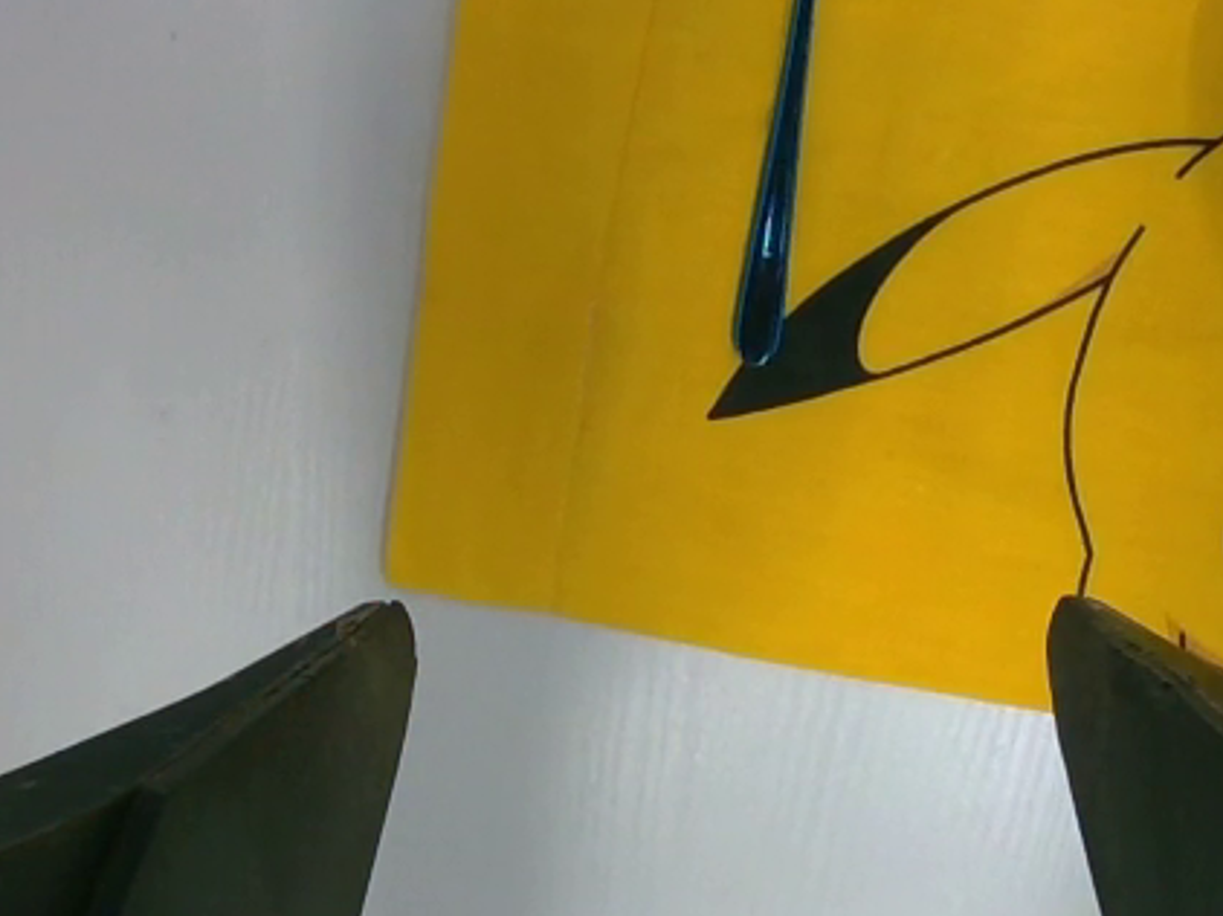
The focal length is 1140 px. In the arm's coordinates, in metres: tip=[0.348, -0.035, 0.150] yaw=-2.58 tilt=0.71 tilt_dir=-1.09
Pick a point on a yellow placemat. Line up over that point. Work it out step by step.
Yellow placemat: at (1056, 381)
Where the gripper would land: (692, 477)
Error right in the picture ~ 0.089 m
Error up in the picture ~ 0.023 m
Picture right, in the arm's axes = (cos(yaw), sin(yaw)) = (cos(-2.58), sin(-2.58)) = (-0.846, -0.533)
Picture up, in the arm's axes = (-sin(yaw), cos(yaw)) = (0.533, -0.846)
Move = error right * picture right + error up * picture up = 0.089 * (-0.846, -0.533) + 0.023 * (0.533, -0.846) = (-0.063, -0.067) m
Goal = tip + move = (0.348, -0.035) + (-0.063, -0.067) = (0.285, -0.102) m
Length of the move = sqrt((-0.063)**2 + (-0.067)**2) = 0.092 m
Already lined up (within 0.02 m)? 0.092 >= 0.02, so no
